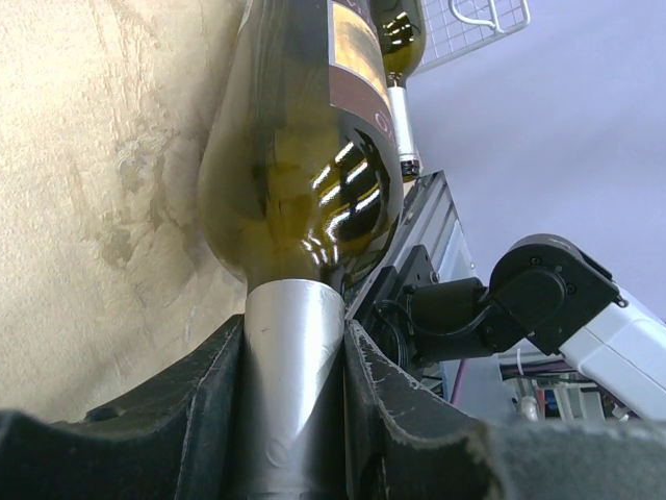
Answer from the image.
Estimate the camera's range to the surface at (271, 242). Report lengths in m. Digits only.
0.129
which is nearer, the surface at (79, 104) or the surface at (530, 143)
surface at (79, 104)
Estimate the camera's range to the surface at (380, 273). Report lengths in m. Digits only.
0.374
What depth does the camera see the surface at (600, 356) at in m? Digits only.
0.302
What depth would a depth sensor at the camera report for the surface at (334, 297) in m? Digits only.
0.126
